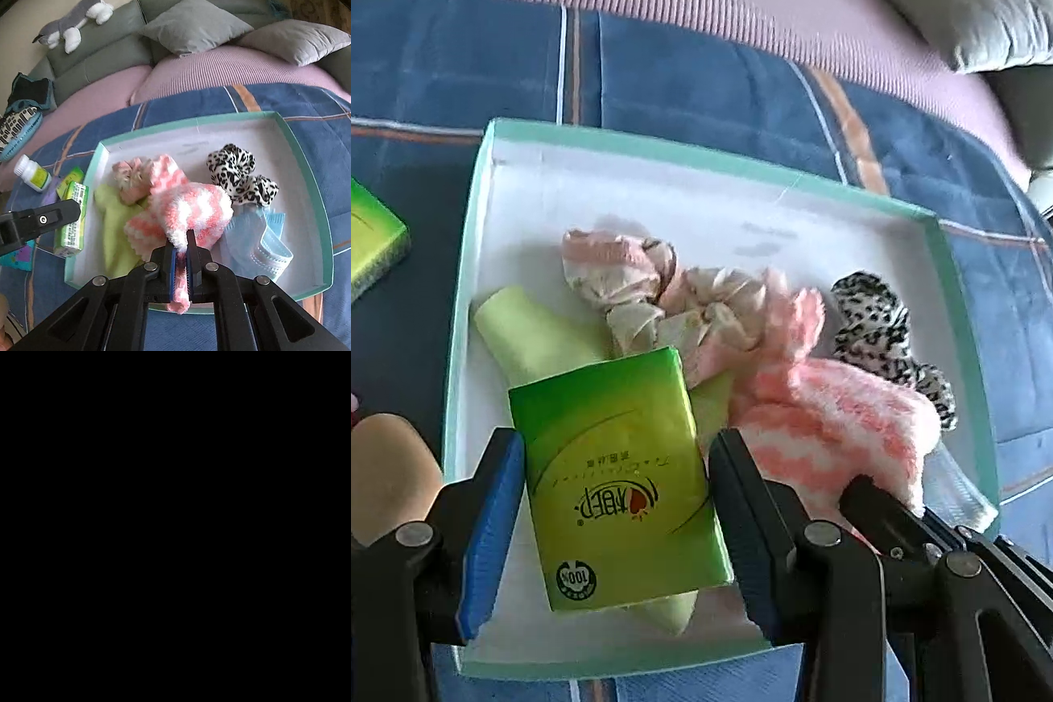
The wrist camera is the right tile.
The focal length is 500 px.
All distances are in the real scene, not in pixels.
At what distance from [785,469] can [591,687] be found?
11.9 cm

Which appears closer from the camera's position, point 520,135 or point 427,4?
point 520,135

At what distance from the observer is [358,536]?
0.134 meters

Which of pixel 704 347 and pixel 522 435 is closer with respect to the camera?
pixel 522 435

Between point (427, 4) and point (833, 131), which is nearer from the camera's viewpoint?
point (427, 4)

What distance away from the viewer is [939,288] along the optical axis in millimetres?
310

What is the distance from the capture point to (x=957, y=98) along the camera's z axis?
516 mm

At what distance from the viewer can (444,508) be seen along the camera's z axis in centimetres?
8.2

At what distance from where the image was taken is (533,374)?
186mm

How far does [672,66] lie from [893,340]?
23.1 cm

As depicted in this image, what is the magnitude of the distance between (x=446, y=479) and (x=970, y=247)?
397 mm

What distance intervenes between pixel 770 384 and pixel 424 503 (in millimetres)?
132

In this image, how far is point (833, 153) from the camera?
335 mm

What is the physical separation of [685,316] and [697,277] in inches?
0.81

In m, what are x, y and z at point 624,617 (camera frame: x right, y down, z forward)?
(-0.027, 0.110, 0.180)

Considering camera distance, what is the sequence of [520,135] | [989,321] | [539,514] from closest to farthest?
[539,514] → [520,135] → [989,321]

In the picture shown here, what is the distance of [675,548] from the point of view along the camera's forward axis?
11.1cm

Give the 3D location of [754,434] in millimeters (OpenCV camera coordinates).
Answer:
(21, 32, 191)

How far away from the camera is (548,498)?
0.378 ft

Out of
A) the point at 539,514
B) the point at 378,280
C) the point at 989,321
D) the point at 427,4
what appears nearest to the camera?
the point at 539,514

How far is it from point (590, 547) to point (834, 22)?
549 millimetres

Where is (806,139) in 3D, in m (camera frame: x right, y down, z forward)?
(0.080, -0.149, 0.328)

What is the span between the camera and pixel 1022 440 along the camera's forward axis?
31.5 cm
